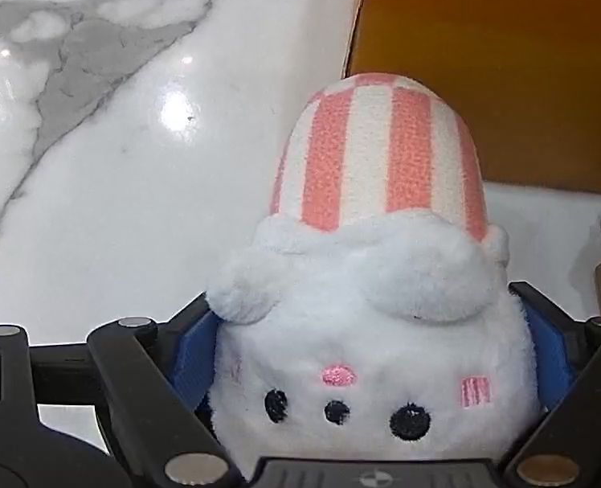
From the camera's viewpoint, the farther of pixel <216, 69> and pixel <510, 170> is pixel <216, 69>.
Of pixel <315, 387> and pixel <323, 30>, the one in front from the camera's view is pixel <315, 387>.
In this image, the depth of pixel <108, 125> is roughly 21 centimeters.
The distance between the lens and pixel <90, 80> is 22 centimeters.
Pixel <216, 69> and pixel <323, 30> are 5 centimeters apart.
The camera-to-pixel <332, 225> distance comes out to 11 centimeters.
